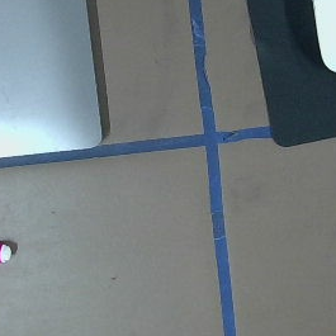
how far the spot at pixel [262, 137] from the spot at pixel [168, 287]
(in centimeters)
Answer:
That's roughly 15.1 cm.
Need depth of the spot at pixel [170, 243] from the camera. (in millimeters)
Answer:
I'd estimate 504 mm.
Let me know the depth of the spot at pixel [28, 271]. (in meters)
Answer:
Looks like 0.510 m.
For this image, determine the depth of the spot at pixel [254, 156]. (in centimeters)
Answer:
About 49.2 cm from the camera.
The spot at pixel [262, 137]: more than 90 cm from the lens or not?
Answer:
No.
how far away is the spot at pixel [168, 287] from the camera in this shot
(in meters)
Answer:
Depth: 0.509 m.
